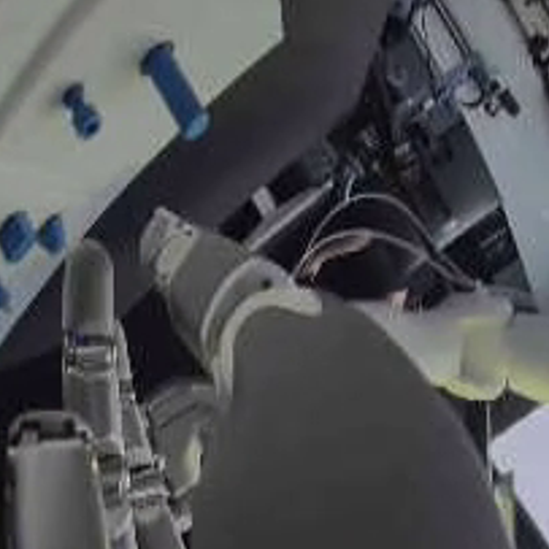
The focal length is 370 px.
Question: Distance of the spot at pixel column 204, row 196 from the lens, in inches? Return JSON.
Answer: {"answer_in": 19.8}

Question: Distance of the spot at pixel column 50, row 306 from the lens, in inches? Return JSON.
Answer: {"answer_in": 15.2}

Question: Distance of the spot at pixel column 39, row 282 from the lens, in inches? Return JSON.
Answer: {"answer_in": 11.9}

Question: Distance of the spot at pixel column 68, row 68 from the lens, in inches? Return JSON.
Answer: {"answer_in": 5.7}

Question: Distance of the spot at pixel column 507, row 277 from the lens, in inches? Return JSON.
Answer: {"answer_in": 113.3}

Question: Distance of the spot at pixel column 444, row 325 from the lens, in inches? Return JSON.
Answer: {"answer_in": 19.0}

